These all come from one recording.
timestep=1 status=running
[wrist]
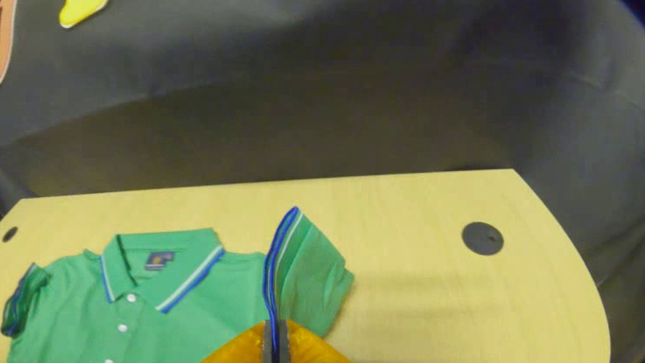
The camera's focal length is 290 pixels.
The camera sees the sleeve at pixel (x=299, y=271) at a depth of 165mm.
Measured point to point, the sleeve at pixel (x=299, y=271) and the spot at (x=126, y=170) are 382mm apart.
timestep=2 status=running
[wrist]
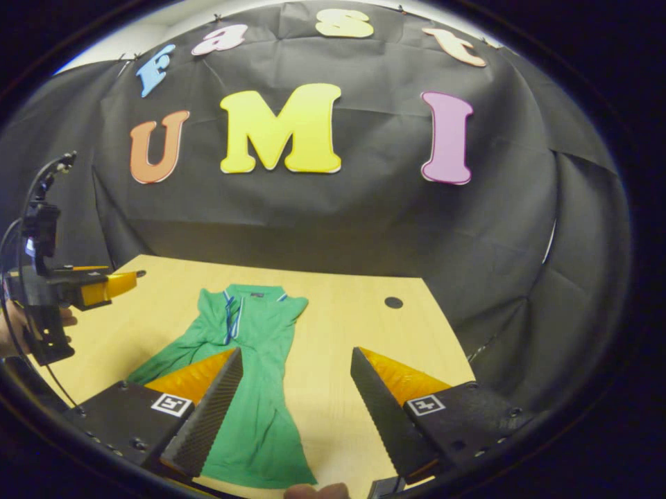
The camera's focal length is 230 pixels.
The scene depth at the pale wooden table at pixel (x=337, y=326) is 489mm.
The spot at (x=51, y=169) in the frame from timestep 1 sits 355mm from the camera.
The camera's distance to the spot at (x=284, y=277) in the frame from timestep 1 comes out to 151mm.
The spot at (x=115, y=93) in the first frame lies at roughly 274mm from the camera.
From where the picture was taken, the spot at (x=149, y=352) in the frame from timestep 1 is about 169mm away.
